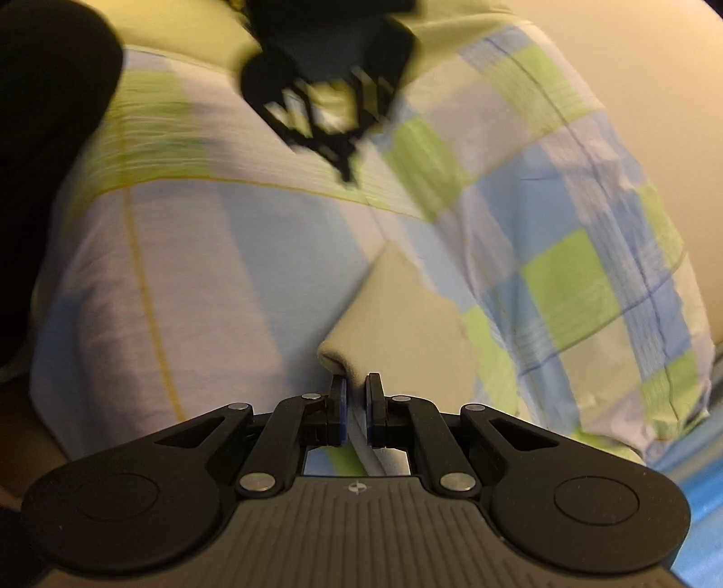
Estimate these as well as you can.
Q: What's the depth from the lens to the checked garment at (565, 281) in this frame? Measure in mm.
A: I'd estimate 494 millimetres.
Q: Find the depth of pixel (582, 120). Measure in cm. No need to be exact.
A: Roughly 43 centimetres from the viewpoint.
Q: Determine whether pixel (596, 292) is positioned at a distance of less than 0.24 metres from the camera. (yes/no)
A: No
